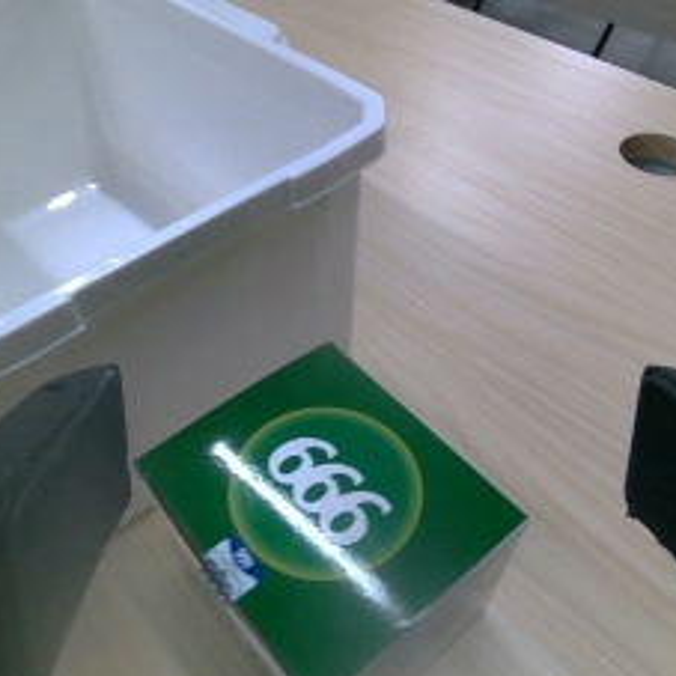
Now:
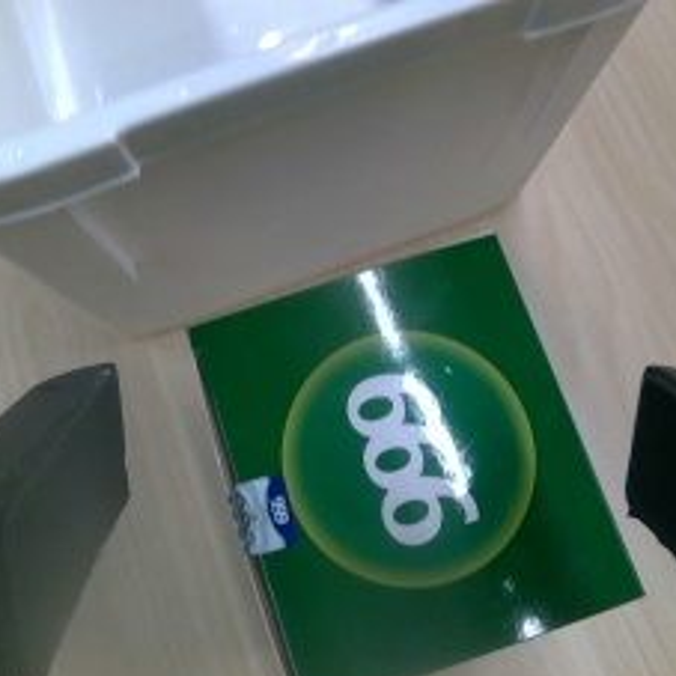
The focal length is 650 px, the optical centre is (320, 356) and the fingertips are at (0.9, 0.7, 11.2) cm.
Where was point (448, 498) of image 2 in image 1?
[365, 503]
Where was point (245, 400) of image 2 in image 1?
[192, 494]
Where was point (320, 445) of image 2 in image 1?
[258, 501]
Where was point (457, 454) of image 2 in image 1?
[361, 473]
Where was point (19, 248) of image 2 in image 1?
out of view
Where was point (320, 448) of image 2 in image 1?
[259, 503]
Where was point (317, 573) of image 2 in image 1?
[286, 593]
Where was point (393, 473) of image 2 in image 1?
[319, 501]
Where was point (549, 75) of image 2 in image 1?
[322, 238]
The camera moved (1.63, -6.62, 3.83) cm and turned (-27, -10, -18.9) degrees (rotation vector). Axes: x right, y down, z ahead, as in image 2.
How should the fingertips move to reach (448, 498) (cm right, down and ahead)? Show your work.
Match in image 1: (365, 503)
Lens distortion: small
Without the rotation = (365, 503) rotated by (27, 10, 18.9) degrees = (482, 222)
Parallax in y = 222 - 498 = -276 px
Pixels from centre = 222 - 356 = -134 px
Depth = (focal length × move down - pixels from centre × move ahead) / parallax = (650 × (-6.62) - (-134) × 3.83) / (-276) = (-4303 - (-513.22)) / (-276) = -3789.78 / (-276) = 13.7 cm
Right of the camera = (x - centre x) × depth / focal length = (448 - 320) × 13.7 / 650 = 2.7 cm
Down from the camera = (y - centre y) × depth / focal length = (498 - 356) × 13.7 / 650 = 3.0 cm
From the fingertips = (right, down, depth) - fingertips = (2.7, 3.0, 13.7) - (0.9, 0.7, 11.2) = (1.8, 2.3, 2.5) cm
Would the fingertips close on that exact spot? no
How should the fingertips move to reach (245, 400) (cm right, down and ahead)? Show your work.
Match in image 1: (192, 494)
Lens distortion: small
Without the rotation = (192, 494) rotated by (27, 10, 18.9) degrees = (319, 156)
Parallax in y = 156 - 400 = -244 px
Pixels from centre = 156 - 356 = -200 px
Depth = (focal length × move down - pixels from centre × move ahead) / parallax = (650 × (-6.62) - (-200) × 3.83) / (-244) = (-4303 - (-766)) / (-244) = -3537 / (-244) = 14.5 cm
Right of the camera = (x - centre x) × depth / focal length = (245 - 320) × 14.5 / 650 = -1.7 cm
Down from the camera = (y - centre y) × depth / focal length = (400 - 356) × 14.5 / 650 = 1.0 cm
From the fingertips = (right, down, depth) - fingertips = (-1.7, 1.0, 14.5) - (0.9, 0.7, 11.2) = (-2.6, 0.3, 3.3) cm
Would the fingertips close on that exact spot? no
